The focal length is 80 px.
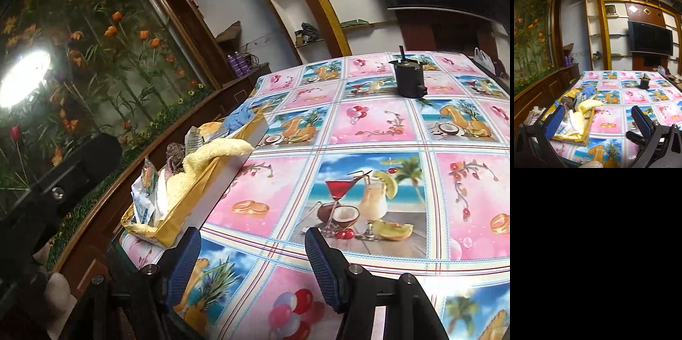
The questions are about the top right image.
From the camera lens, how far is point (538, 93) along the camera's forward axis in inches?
33.71

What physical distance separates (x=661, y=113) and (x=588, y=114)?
30.0 cm

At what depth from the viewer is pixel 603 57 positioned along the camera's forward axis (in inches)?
63.16

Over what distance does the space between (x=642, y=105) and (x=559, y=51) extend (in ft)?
5.485

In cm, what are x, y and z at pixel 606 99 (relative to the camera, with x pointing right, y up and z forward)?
(4.0, -7.4, 38.9)

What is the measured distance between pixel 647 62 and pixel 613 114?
1765 millimetres

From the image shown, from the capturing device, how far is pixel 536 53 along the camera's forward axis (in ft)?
2.824

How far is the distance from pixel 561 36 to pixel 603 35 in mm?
883

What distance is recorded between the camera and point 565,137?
160 mm

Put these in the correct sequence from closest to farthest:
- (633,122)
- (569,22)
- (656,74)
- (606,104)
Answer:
(633,122) → (606,104) → (656,74) → (569,22)

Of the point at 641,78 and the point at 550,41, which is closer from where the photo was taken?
the point at 641,78

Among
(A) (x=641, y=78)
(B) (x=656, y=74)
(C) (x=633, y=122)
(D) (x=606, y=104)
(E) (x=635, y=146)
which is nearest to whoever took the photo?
(E) (x=635, y=146)

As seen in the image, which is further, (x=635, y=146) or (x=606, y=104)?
(x=606, y=104)

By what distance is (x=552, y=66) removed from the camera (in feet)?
4.011

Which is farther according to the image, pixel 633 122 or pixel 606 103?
pixel 606 103

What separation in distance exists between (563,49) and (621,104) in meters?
1.593

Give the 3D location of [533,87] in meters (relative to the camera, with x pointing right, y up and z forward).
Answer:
(-0.813, -0.038, 0.759)

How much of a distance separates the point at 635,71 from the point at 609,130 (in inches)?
24.32

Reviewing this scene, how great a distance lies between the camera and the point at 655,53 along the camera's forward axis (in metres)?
1.320

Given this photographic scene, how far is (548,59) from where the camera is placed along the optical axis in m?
1.149

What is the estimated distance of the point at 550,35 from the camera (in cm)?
105.9

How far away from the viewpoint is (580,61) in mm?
1825

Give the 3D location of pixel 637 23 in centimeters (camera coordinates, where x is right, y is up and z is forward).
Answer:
(80.4, 124.0, 111.2)
